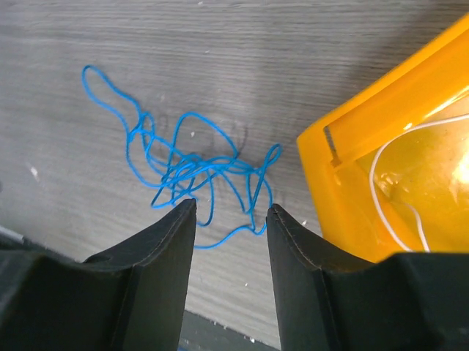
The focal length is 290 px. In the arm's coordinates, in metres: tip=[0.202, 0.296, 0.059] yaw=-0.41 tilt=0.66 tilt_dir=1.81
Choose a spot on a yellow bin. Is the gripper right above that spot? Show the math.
Yellow bin: pixel (419, 177)
Spot straight below the gripper: (259, 181)
Error right in the image ~ 0.087 m
Error up in the image ~ 0.018 m
Image right, in the arm's axes = (cos(yaw), sin(yaw)) = (cos(-0.41), sin(-0.41)) = (0.917, -0.399)
Image up, in the arm's axes = (-sin(yaw), cos(yaw)) = (0.399, 0.917)
Move = error right * image right + error up * image up = 0.087 * (0.917, -0.399) + 0.018 * (0.399, 0.917) = (0.087, -0.018) m
Goal = tip + move = (0.202, 0.296) + (0.087, -0.018) = (0.289, 0.278) m
Length of the move = sqrt(0.087**2 + (-0.018)**2) = 0.089 m
Lined up (within 0.02 m)? 0.089 >= 0.02, so no
